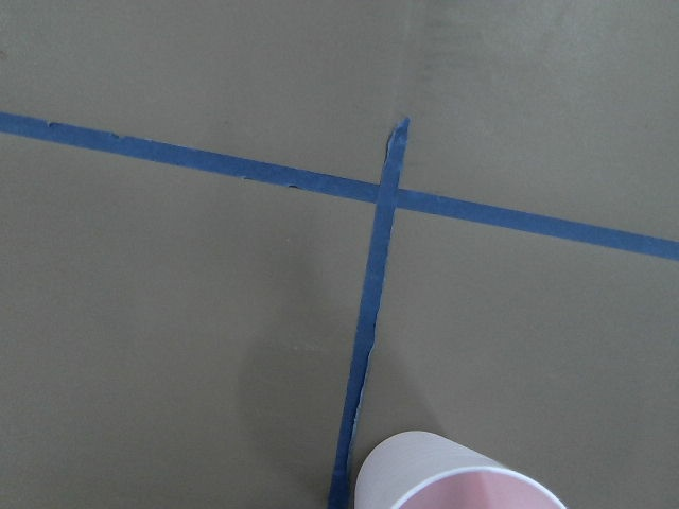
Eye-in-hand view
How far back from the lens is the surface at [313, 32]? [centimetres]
25.4 centimetres
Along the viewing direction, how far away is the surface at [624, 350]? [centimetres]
25.7 centimetres
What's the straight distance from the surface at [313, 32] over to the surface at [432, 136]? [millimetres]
81 millimetres
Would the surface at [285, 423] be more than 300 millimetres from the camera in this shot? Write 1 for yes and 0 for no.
0
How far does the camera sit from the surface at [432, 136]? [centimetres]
25.5 centimetres
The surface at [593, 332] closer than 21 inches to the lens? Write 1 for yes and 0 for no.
1
